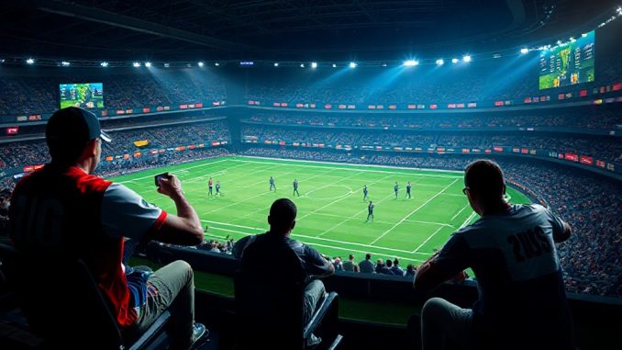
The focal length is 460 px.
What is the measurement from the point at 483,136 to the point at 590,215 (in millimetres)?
34522

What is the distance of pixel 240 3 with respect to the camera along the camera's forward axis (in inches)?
1646

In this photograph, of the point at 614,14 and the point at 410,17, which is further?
the point at 410,17

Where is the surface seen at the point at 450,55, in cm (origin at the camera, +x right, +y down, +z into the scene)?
(1898, -1618, 6297)

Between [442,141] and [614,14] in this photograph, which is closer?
[614,14]

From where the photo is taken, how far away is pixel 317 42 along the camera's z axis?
6681cm

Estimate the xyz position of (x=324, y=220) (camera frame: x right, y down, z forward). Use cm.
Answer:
(102, 350, 3547)

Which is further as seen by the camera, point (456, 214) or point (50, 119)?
point (456, 214)

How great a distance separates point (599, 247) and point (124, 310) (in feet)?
84.1

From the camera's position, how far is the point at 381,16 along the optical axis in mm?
50750

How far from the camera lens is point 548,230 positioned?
3311 millimetres

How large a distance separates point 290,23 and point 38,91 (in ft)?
110

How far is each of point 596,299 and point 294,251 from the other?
3720 mm

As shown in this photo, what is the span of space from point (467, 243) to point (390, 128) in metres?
69.3

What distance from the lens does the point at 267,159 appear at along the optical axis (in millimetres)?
72125

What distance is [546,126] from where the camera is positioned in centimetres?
5038

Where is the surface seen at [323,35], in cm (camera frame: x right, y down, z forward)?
(168, -1891, 6294)

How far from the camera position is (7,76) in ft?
189

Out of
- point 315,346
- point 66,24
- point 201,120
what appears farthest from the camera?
point 201,120

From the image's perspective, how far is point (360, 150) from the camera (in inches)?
2756

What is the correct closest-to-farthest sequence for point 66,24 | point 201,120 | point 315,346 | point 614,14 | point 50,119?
point 50,119, point 315,346, point 614,14, point 66,24, point 201,120

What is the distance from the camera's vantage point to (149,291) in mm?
3354

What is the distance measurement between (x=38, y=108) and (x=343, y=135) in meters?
42.5
